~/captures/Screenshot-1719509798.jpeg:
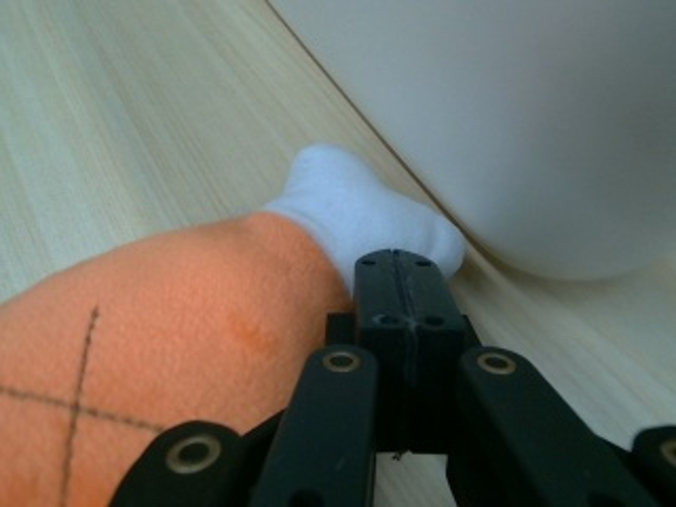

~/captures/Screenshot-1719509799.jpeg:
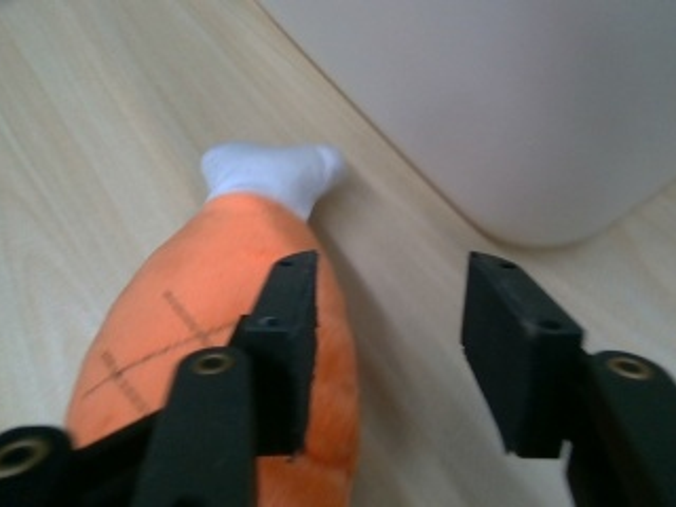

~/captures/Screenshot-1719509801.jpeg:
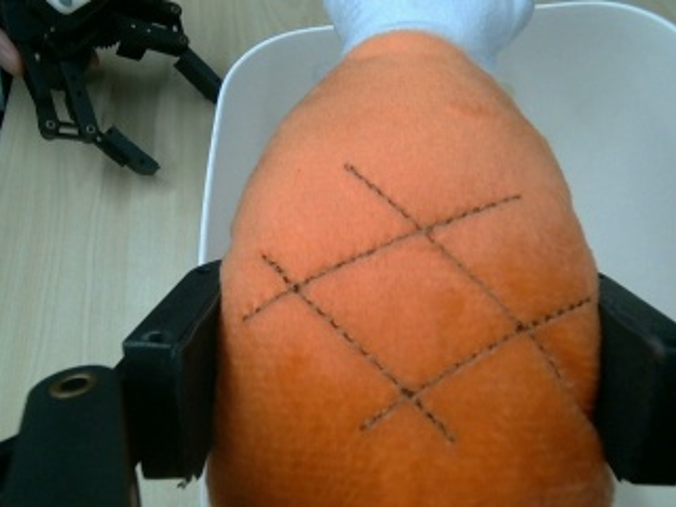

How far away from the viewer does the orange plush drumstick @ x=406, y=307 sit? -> 6.7 centimetres
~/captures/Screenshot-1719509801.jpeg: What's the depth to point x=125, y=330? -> 28.7 centimetres
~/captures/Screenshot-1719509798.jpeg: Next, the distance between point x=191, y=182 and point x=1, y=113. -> 8.1 centimetres
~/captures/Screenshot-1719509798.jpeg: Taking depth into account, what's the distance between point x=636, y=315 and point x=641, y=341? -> 0.7 centimetres
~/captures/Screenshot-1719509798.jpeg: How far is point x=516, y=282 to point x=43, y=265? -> 14.1 centimetres
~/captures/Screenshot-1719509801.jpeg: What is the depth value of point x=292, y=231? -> 7.2 centimetres
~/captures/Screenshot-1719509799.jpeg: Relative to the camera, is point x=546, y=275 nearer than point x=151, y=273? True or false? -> False
